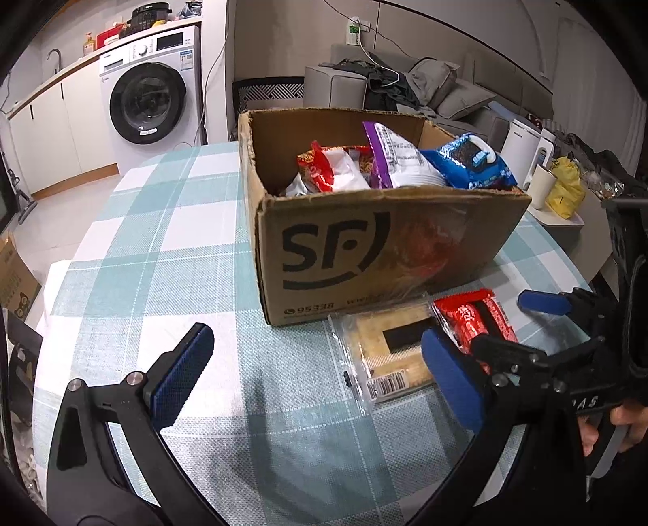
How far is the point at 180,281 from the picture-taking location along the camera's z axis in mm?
217

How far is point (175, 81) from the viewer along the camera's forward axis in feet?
3.431

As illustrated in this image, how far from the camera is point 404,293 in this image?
20.7 cm

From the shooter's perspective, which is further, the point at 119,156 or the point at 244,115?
the point at 119,156

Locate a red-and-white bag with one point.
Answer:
(328, 168)

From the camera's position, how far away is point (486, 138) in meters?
1.457

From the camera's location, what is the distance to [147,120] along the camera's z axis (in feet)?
3.966

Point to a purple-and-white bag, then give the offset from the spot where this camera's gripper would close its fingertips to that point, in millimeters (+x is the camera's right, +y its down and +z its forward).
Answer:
(399,160), offset (63, -108, 42)

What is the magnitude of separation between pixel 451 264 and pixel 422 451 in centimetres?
15.4

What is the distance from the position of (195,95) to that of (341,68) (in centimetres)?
97.0

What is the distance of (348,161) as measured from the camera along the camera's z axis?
0.169 m

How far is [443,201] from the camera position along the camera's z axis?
0.131m

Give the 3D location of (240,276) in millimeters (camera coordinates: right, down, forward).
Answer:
(-73, 20, 227)

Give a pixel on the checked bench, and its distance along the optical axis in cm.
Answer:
(162,263), 23.0 cm

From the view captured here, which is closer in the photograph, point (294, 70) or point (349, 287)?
point (349, 287)

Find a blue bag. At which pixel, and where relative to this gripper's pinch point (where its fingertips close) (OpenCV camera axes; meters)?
(470, 162), offset (0.134, -0.117, 0.046)

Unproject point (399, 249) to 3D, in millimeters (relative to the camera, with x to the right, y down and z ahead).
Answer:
(53, -4, 155)

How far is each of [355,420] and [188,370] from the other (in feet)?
0.388

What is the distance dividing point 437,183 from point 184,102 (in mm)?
1708

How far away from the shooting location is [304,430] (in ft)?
0.444

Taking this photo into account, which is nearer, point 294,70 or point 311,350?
point 311,350
